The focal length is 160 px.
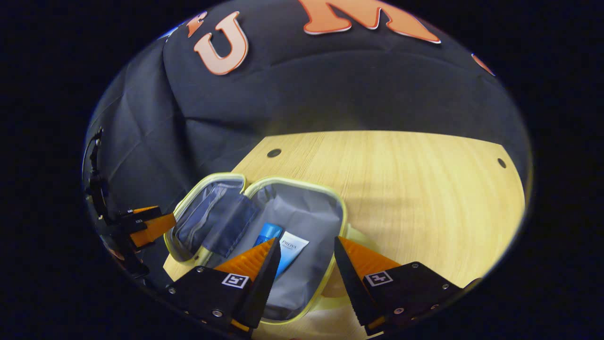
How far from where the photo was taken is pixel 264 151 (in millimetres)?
553

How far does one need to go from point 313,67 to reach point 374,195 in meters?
0.388

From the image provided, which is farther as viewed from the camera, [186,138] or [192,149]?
[192,149]

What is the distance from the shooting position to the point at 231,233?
23.9 centimetres

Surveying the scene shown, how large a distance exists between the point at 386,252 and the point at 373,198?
0.131m

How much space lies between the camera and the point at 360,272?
0.077m

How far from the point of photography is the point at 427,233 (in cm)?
18.7

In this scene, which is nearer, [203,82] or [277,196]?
[277,196]

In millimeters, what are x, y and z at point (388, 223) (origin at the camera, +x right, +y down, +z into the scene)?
(151, 99, 235)

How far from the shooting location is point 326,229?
24.9 cm

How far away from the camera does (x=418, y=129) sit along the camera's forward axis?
0.363 meters

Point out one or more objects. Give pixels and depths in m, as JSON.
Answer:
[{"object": "table", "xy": [401, 189], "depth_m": 0.278}]

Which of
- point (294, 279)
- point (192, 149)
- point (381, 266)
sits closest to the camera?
point (381, 266)

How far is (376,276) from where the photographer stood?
0.063 m

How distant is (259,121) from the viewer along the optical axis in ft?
1.748

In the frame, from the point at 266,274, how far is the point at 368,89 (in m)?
0.456

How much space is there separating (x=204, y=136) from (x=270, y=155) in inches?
16.92

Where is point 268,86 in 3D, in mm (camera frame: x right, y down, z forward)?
(-114, -311, 390)
